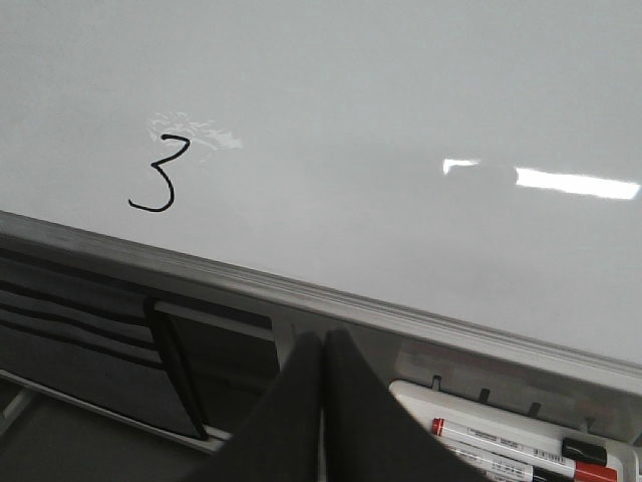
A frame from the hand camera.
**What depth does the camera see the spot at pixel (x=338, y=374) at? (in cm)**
Its depth is about 9.1cm.

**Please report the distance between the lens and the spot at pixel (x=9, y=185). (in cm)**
41.5cm, roughly.

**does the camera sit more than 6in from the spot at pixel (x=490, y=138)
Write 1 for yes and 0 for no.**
1

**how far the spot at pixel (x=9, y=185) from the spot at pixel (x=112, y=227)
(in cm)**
Close to 10.7cm.

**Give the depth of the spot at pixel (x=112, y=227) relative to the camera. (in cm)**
About 38.9cm.

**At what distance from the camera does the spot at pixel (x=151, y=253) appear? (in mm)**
Maybe 379mm.

